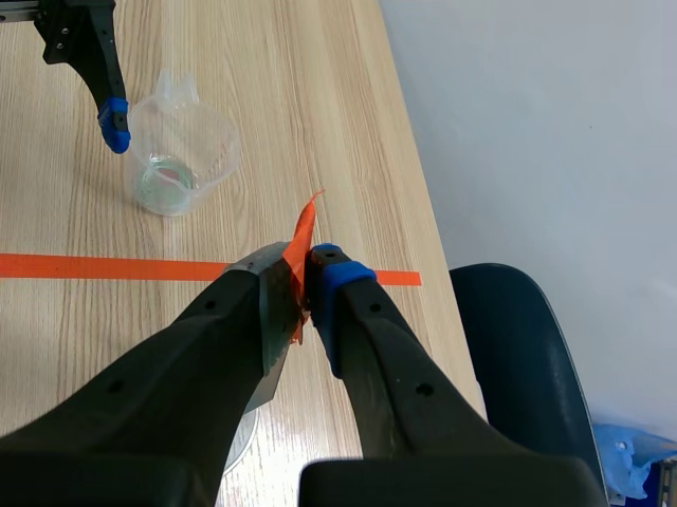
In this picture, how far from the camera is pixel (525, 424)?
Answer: 55.4 centimetres
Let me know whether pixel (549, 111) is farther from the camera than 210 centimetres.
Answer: Nope
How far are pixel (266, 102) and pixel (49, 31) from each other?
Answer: 30.7 centimetres
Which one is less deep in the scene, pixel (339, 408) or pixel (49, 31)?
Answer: Pixel (49, 31)
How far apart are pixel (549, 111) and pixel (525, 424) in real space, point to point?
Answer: 66.4 centimetres
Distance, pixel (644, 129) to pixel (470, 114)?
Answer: 35.4 centimetres
